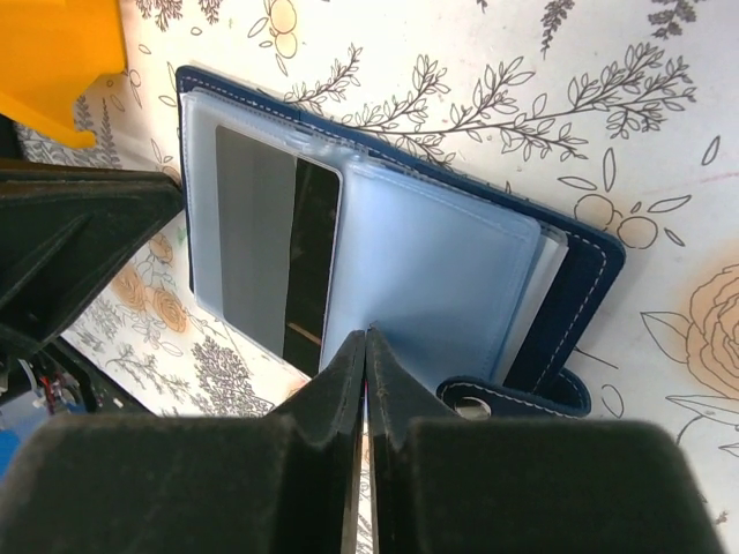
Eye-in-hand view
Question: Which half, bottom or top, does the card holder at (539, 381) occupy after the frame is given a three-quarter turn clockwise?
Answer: top

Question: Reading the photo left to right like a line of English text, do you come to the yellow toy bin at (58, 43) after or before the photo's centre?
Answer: before

